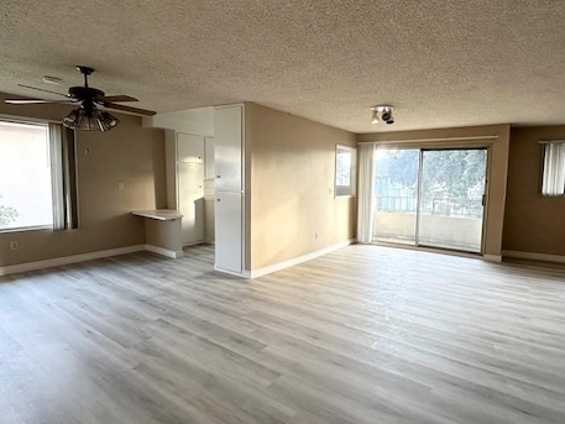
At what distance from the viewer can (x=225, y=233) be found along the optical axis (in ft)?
15.3

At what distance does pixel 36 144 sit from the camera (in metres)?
4.94

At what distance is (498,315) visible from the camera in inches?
118

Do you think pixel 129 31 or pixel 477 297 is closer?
pixel 129 31

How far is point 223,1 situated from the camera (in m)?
1.79

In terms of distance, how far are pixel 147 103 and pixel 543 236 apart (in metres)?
6.75

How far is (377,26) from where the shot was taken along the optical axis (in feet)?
6.32

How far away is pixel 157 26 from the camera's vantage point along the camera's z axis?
7.10ft

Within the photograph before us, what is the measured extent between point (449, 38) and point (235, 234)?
3.42 meters

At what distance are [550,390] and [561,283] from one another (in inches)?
108

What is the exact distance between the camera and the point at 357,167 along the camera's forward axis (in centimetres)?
663

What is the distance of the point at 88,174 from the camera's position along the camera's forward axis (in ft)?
17.5

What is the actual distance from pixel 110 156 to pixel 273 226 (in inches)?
118

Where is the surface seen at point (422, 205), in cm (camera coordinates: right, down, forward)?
(282, -13, 601)

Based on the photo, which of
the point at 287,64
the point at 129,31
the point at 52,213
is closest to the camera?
the point at 129,31

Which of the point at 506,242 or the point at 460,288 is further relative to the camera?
the point at 506,242

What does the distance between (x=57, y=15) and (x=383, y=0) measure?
1.98 meters

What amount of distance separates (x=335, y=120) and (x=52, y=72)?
3620 millimetres

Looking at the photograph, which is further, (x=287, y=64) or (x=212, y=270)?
(x=212, y=270)

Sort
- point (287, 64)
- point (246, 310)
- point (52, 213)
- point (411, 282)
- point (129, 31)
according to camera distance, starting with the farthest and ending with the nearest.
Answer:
point (52, 213) > point (411, 282) > point (246, 310) > point (287, 64) > point (129, 31)

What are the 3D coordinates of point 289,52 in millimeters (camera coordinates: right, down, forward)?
(79, -1245, 2448)

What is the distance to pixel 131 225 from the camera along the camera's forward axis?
5972 millimetres

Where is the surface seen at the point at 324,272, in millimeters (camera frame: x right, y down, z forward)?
(666, 892, 4686)
